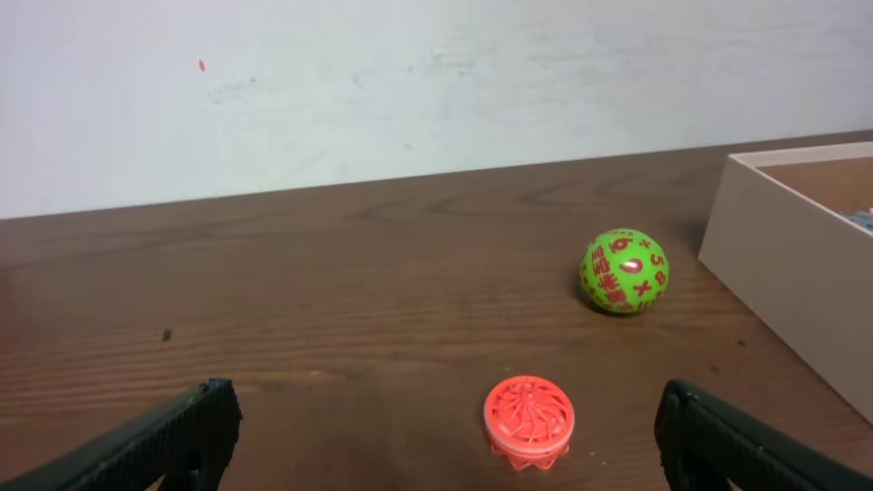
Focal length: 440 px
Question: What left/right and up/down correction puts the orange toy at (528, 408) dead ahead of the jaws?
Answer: 5.3 cm right / 12.7 cm down

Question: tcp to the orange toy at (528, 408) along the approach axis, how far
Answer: Approximately 12.0 cm

